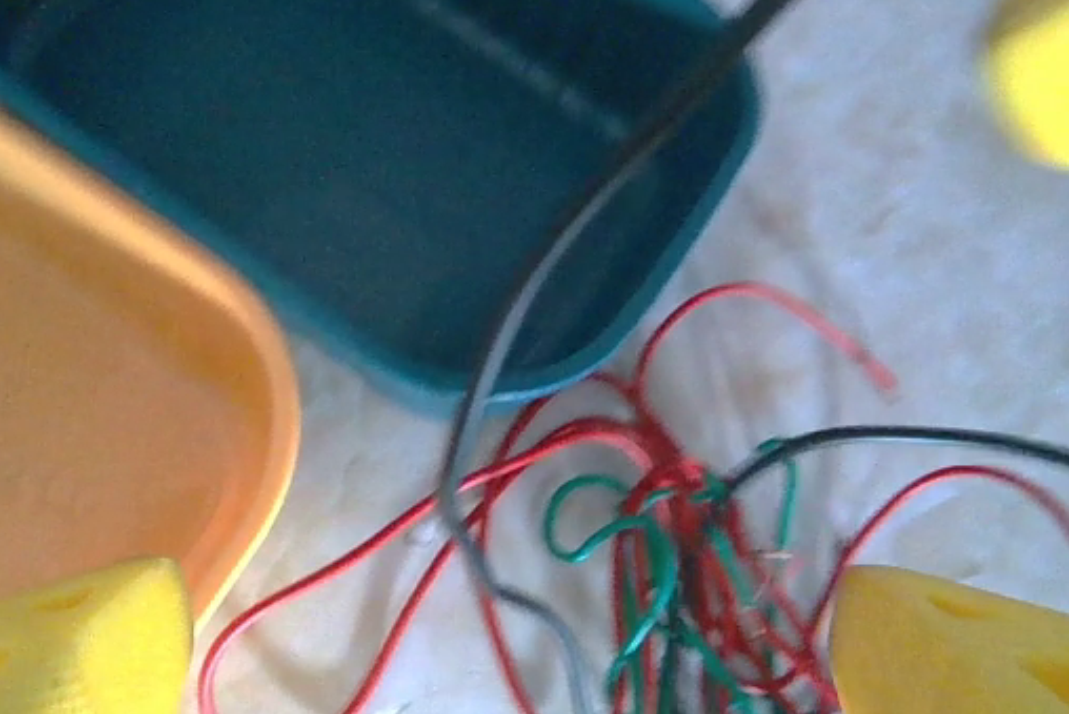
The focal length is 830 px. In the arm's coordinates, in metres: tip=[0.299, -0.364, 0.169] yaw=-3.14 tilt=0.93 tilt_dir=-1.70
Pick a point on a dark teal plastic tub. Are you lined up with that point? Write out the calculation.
Dark teal plastic tub: pixel (314, 28)
Where the gripper would land if it went straight down: (409, 668)
Error right in the picture ~ -0.050 m
Error up in the picture ~ 0.218 m
Picture right, in the arm's axes = (cos(yaw), sin(yaw)) = (cos(-3.14), sin(-3.14)) = (-1.000, -0.002)
Picture up, in the arm's axes = (-sin(yaw), cos(yaw)) = (0.002, -1.000)
Move = error right * picture right + error up * picture up = -0.050 * (-1.000, -0.002) + 0.218 * (0.002, -1.000) = (0.050, -0.218) m
Goal = tip + move = (0.299, -0.364) + (0.050, -0.218) = (0.349, -0.582) m
Distance to move = sqrt(0.050**2 + (-0.218)**2) = 0.224 m
Lined up (within 0.02 m)? 0.224 >= 0.02, so no
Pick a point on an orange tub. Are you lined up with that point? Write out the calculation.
Orange tub: pixel (70, 392)
Where the gripper would land if it went straight down: (409, 668)
Error right in the picture ~ -0.104 m
Error up in the picture ~ 0.072 m
Picture right, in the arm's axes = (cos(yaw), sin(yaw)) = (cos(-3.14), sin(-3.14)) = (-1.000, -0.002)
Picture up, in the arm's axes = (-sin(yaw), cos(yaw)) = (0.002, -1.000)
Move = error right * picture right + error up * picture up = -0.104 * (-1.000, -0.002) + 0.072 * (0.002, -1.000) = (0.104, -0.072) m
Goal = tip + move = (0.299, -0.364) + (0.104, -0.072) = (0.403, -0.436) m
Distance to move = sqrt(0.104**2 + (-0.072)**2) = 0.126 m
Lined up (within 0.02 m)? 0.126 >= 0.02, so no
